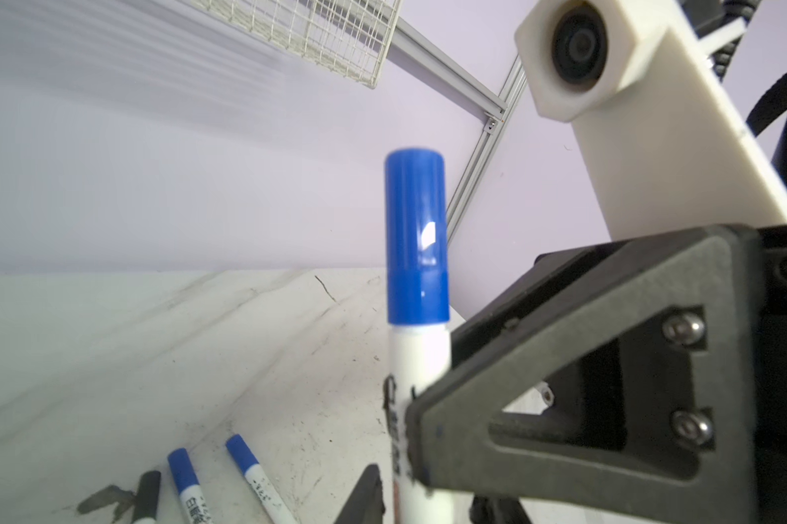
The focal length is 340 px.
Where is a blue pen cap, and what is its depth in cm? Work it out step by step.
Position in the image: (417, 272)
Edges: (386, 237), (446, 235)
Size in pixels = √((446 − 386)² + (237 − 235)²) = 60 px
True size ≈ 1.3 cm
Depth = focal length × true size ÷ size in pixels = 340 × 1.3 ÷ 60 = 7.4 cm
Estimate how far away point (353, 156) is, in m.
0.544
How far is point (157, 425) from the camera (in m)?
0.298
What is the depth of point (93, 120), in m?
0.327
